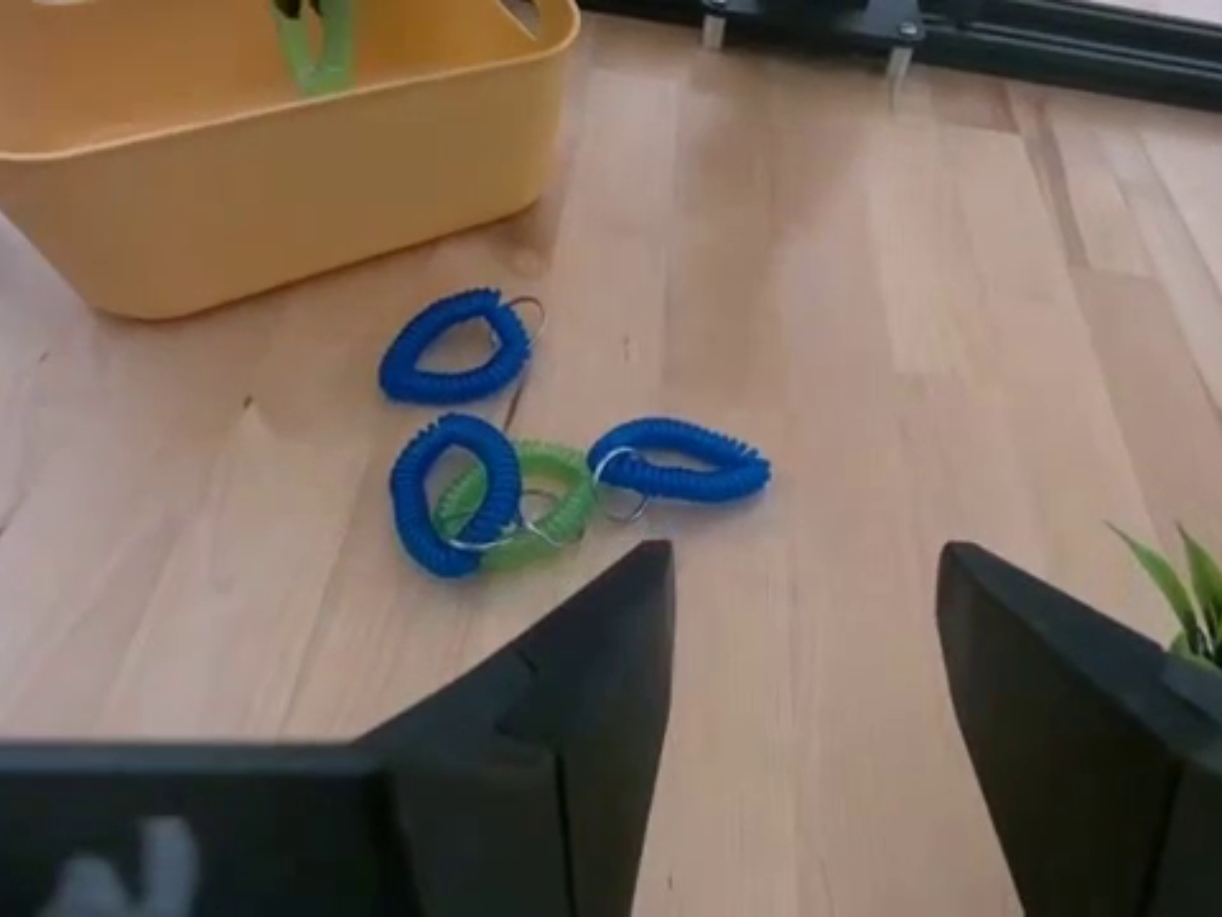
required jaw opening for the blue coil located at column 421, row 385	52 mm.
